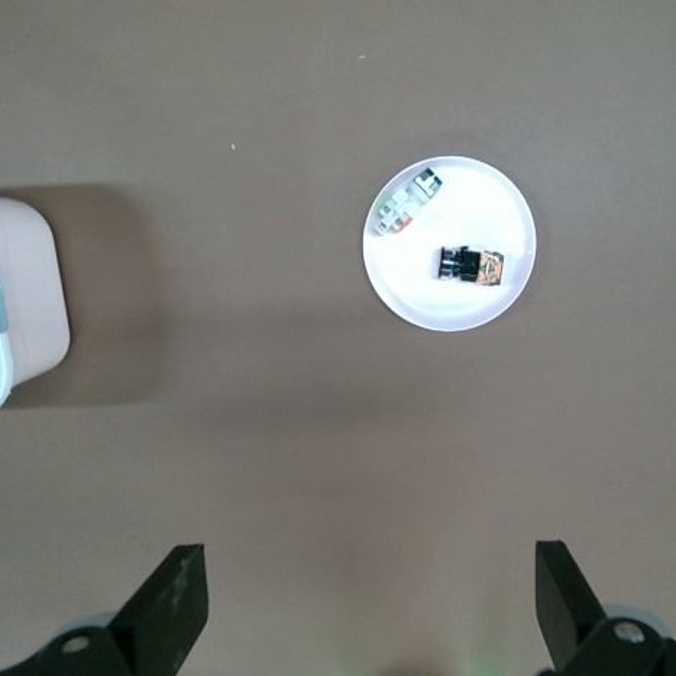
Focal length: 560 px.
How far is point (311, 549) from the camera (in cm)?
69.9
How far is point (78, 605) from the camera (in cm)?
73.7
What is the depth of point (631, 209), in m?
0.59
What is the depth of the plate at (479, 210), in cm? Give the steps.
Actual span ~ 18.4 cm
Opposite edges: (449, 157), (449, 330)
Span in the image = 330 - 157 = 173 px
Depth = focal length * actual span / span in the image = 560 * 18.4 / 173 = 59.6 cm
